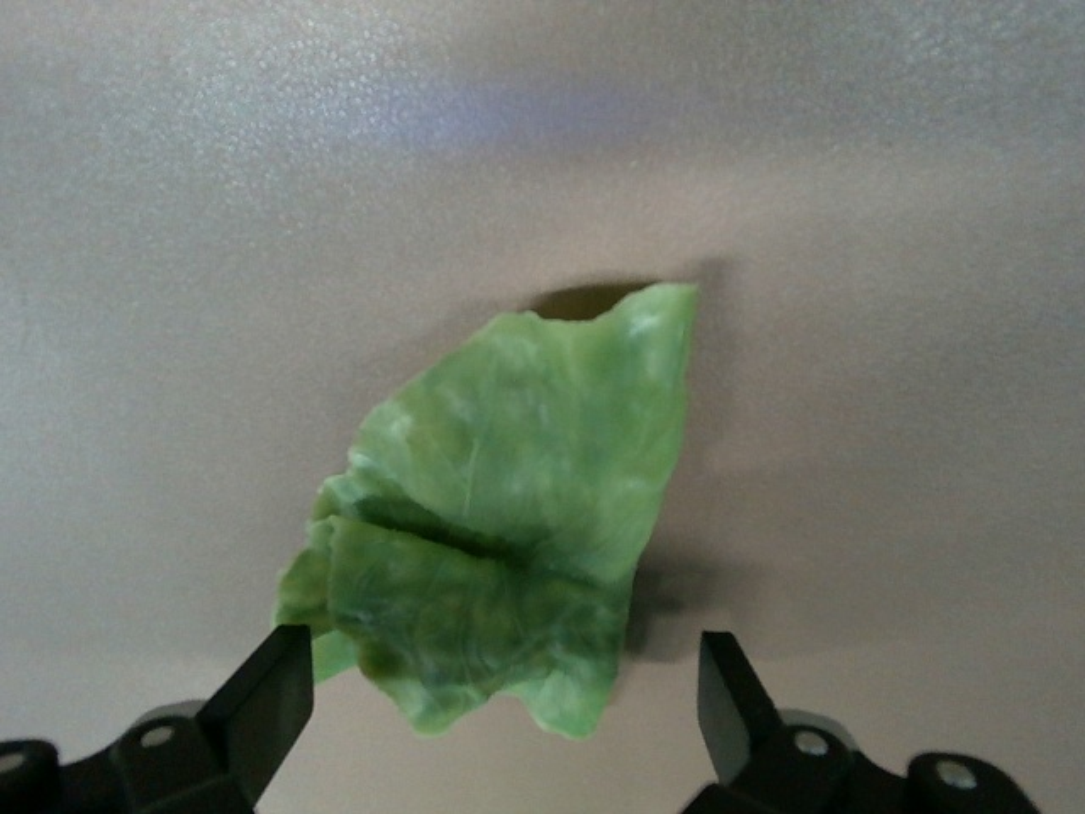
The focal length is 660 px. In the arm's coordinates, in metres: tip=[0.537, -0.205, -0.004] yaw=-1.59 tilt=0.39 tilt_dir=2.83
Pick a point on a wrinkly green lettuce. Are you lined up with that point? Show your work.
Wrinkly green lettuce: pixel (465, 567)
Going straight down, the gripper lands at: (506, 662)
Error right in the picture ≈ -0.005 m
Error up in the picture ≈ 0.040 m
Picture right, in the arm's axes = (cos(yaw), sin(yaw)) = (cos(-1.59), sin(-1.59)) = (-0.019, -1.000)
Picture up, in the arm's axes = (-sin(yaw), cos(yaw)) = (1.000, -0.019)
Move = error right × picture right + error up × picture up = -0.005 × (-0.019, -1.000) + 0.040 × (1.000, -0.019) = (0.040, 0.004) m
Target = tip + move = (0.537, -0.205) + (0.040, 0.004) = (0.577, -0.201) m
Distance to move = √(0.040² + 0.004²) = 0.040 m
Lined up (within 0.02 m)? 0.040 ≥ 0.02, so no
